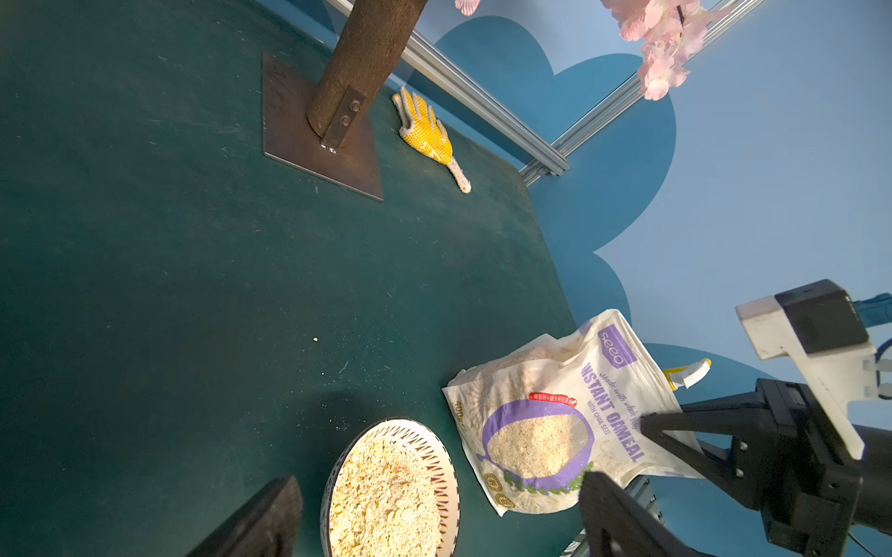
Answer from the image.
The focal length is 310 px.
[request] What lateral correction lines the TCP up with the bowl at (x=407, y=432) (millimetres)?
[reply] For the bowl at (x=407, y=432): 27 mm left.
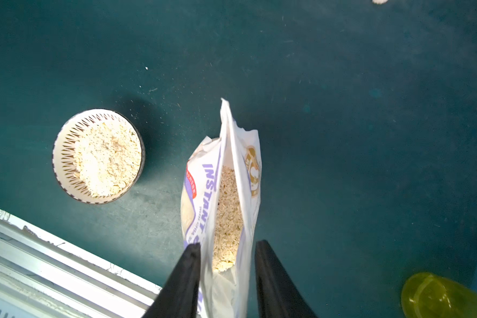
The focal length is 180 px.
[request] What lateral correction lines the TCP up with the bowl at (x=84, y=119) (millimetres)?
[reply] For the bowl at (x=84, y=119): 185 mm left.
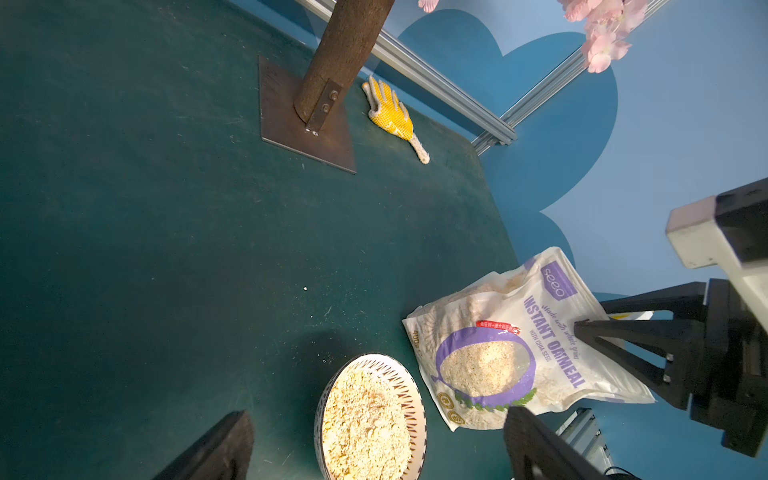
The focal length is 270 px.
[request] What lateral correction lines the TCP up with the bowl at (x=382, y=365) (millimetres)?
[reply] For the bowl at (x=382, y=365): 4 mm right.
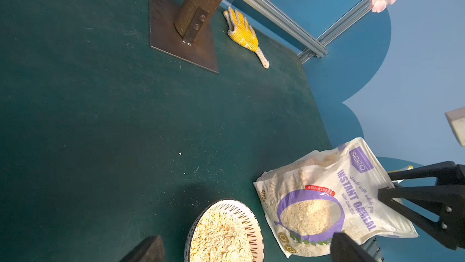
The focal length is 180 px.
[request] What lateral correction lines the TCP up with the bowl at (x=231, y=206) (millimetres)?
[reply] For the bowl at (x=231, y=206): 22 mm left.
